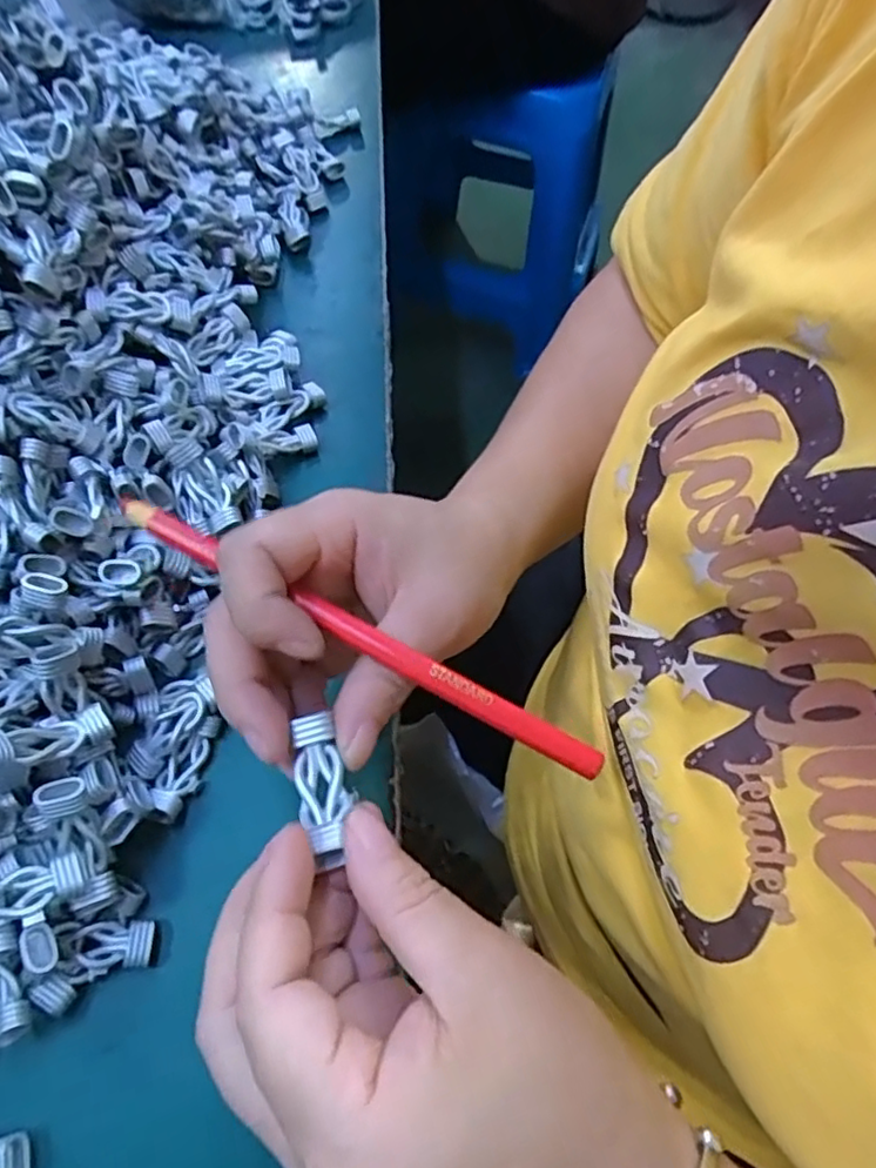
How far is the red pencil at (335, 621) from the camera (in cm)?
21.9
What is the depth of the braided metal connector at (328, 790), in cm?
20.5
